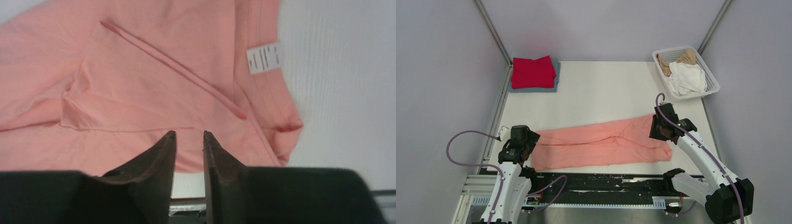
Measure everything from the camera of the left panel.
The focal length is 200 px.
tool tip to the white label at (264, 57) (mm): 121
